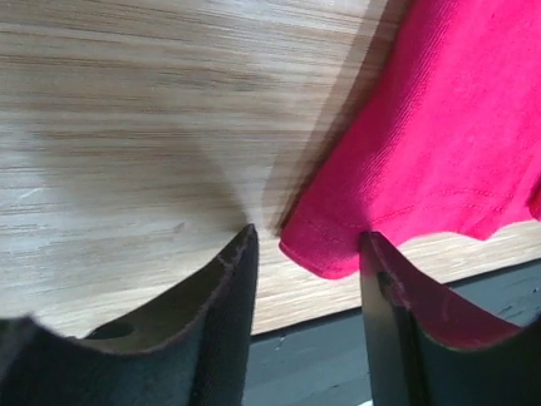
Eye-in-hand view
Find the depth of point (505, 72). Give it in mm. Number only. 147
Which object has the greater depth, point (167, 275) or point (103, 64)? point (167, 275)
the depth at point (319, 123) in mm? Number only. 132
